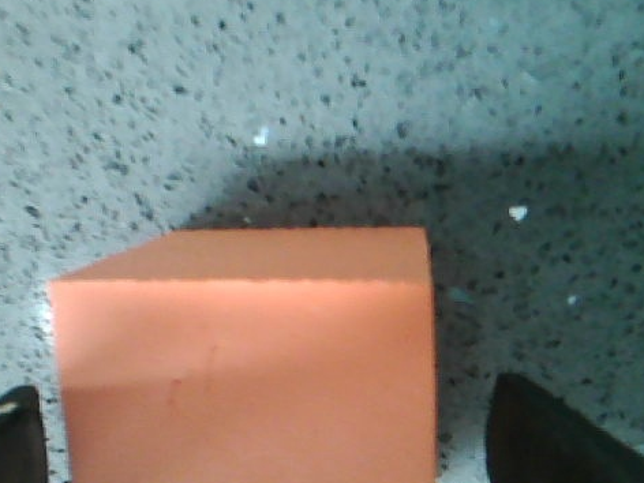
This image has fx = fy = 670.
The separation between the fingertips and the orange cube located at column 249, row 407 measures 17 mm.
